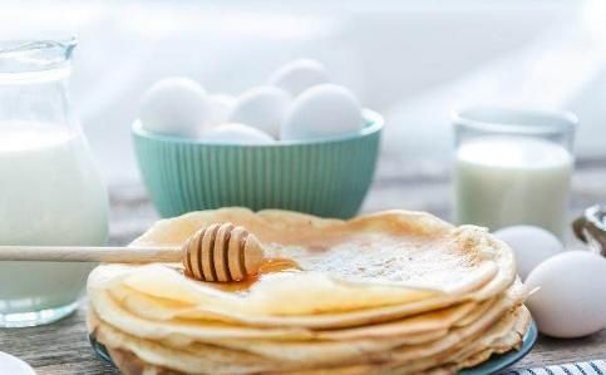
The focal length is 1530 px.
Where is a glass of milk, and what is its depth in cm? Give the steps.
Location: (513, 167)
Edges: (463, 110), (565, 227)
Apparent size = √((565 - 463)² + (227 - 110)²) = 155 px
True size ≈ 10.0 cm
Depth = focal length × true size / apparent size = 1530 × 10.0 / 155 = 98.7 cm
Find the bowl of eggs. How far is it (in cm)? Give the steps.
Location: (259, 146)
Edges: (136, 146), (379, 143)
Apparent size = √((379 - 136)² + (146 - 143)²) = 243 px
True size ≈ 15.0 cm
Depth = focal length × true size / apparent size = 1530 × 15.0 / 243 = 94.4 cm
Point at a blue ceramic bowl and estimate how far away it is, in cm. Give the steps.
Location: (261, 173)
Edges: (143, 173), (374, 171)
Apparent size = √((374 - 143)² + (173 - 171)²) = 231 px
True size ≈ 14.1 cm
Depth = focal length × true size / apparent size = 1530 × 14.1 / 231 = 93.4 cm
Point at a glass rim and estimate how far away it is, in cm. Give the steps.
Location: (515, 126)
Edges: (451, 117), (577, 123)
Apparent size = √((577 - 451)² + (123 - 117)²) = 126 px
True size ≈ 8.5 cm
Depth = focal length × true size / apparent size = 1530 × 8.5 / 126 = 103.2 cm
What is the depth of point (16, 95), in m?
0.849
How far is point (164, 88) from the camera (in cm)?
95.2
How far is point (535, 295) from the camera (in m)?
0.829
